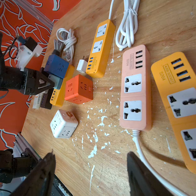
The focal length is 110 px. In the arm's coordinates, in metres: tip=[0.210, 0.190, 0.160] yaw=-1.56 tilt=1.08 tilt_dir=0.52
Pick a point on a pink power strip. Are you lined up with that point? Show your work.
Pink power strip: pixel (134, 88)
Going straight down, the gripper lands at: (147, 153)
Error right in the image ≈ 0.008 m, after correcting for the viewing angle (in raw pixels, the point is left of the landing spot)
Error up in the image ≈ 0.106 m
Image right, in the arm's axes = (cos(yaw), sin(yaw)) = (cos(-1.56), sin(-1.56)) = (0.011, -1.000)
Image up, in the arm's axes = (-sin(yaw), cos(yaw)) = (1.000, 0.011)
Move = error right × image right + error up × image up = 0.008 × (0.011, -1.000) + 0.106 × (1.000, 0.011) = (0.106, -0.007) m
New position = tip + move = (0.210, 0.190) + (0.106, -0.007) = (0.316, 0.183) m
Length of the move = √(0.106² + (-0.007)²) = 0.106 m
Lined up (within 0.02 m)? 0.106 ≥ 0.02, so no
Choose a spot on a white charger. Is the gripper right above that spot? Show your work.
White charger: pixel (81, 66)
Going straight down, the gripper lands at: (147, 153)
Error right in the image ≈ -0.147 m
Error up in the image ≈ 0.238 m
Image right, in the arm's axes = (cos(yaw), sin(yaw)) = (cos(-1.56), sin(-1.56)) = (0.011, -1.000)
Image up, in the arm's axes = (-sin(yaw), cos(yaw)) = (1.000, 0.011)
Move = error right × image right + error up × image up = -0.147 × (0.011, -1.000) + 0.238 × (1.000, 0.011) = (0.236, 0.150) m
New position = tip + move = (0.210, 0.190) + (0.236, 0.150) = (0.446, 0.340) m
Length of the move = √(0.236² + 0.150²) = 0.280 m
Lined up (within 0.02 m)? 0.280 ≥ 0.02, so no
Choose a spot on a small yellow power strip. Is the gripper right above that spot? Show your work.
Small yellow power strip: pixel (61, 92)
Going straight down, the gripper lands at: (147, 153)
Error right in the image ≈ -0.256 m
Error up in the image ≈ 0.183 m
Image right, in the arm's axes = (cos(yaw), sin(yaw)) = (cos(-1.56), sin(-1.56)) = (0.011, -1.000)
Image up, in the arm's axes = (-sin(yaw), cos(yaw)) = (1.000, 0.011)
Move = error right × image right + error up × image up = -0.256 × (0.011, -1.000) + 0.183 × (1.000, 0.011) = (0.180, 0.258) m
New position = tip + move = (0.210, 0.190) + (0.180, 0.258) = (0.390, 0.448) m
Length of the move = √(0.180² + 0.258²) = 0.315 m
Lined up (within 0.02 m)? 0.315 ≥ 0.02, so no
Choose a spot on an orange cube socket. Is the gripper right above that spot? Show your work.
Orange cube socket: pixel (79, 88)
Going straight down, the gripper lands at: (147, 153)
Error right in the image ≈ -0.124 m
Error up in the image ≈ 0.139 m
Image right, in the arm's axes = (cos(yaw), sin(yaw)) = (cos(-1.56), sin(-1.56)) = (0.011, -1.000)
Image up, in the arm's axes = (-sin(yaw), cos(yaw)) = (1.000, 0.011)
Move = error right × image right + error up × image up = -0.124 × (0.011, -1.000) + 0.139 × (1.000, 0.011) = (0.138, 0.126) m
New position = tip + move = (0.210, 0.190) + (0.138, 0.126) = (0.348, 0.316) m
Length of the move = √(0.138² + 0.126²) = 0.187 m
Lined up (within 0.02 m)? 0.187 ≥ 0.02, so no
